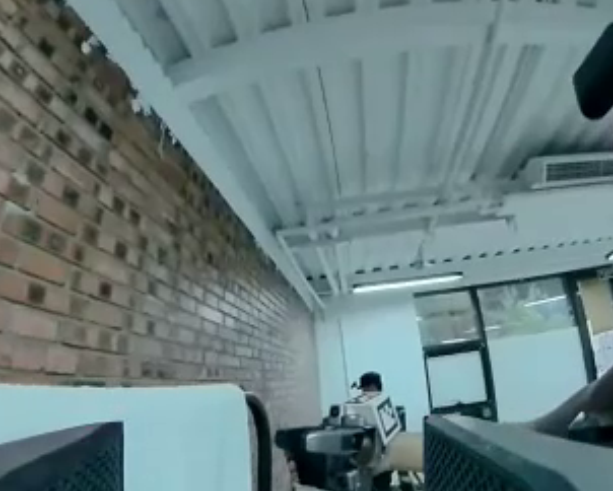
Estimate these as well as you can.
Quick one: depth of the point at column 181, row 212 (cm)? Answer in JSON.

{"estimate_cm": 109.6}

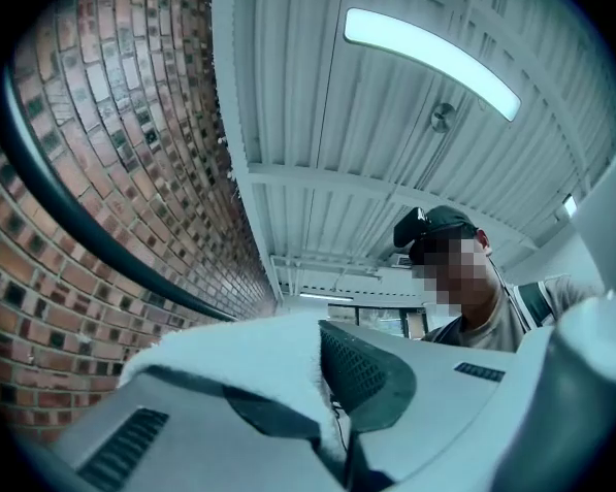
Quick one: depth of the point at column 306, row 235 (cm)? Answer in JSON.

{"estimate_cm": 234.7}

